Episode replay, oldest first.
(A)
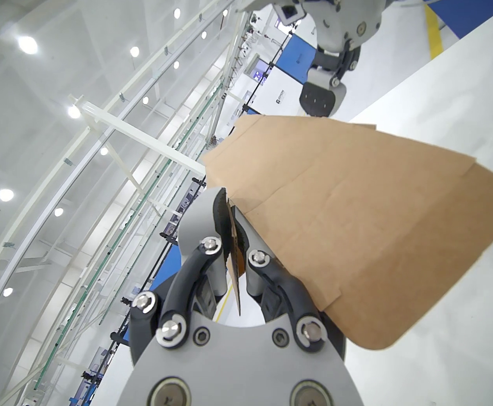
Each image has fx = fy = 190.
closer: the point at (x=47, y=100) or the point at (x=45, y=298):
point at (x=47, y=100)
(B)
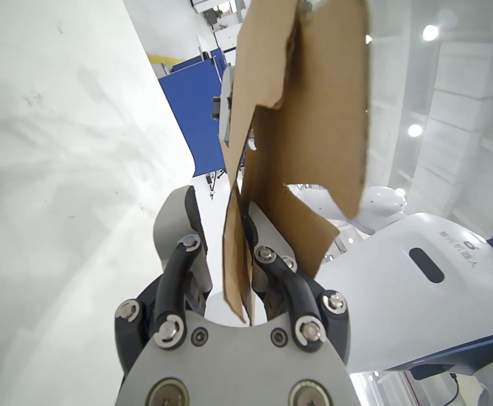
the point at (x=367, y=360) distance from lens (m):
0.3
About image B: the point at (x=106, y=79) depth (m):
0.3
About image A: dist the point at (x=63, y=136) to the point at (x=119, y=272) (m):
3.8
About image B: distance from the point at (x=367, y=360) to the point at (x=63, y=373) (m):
0.4
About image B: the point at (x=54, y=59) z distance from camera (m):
0.2
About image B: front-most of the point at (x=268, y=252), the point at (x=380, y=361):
point at (x=268, y=252)
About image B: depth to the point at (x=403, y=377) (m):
3.7
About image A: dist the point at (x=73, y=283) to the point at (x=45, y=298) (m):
0.6
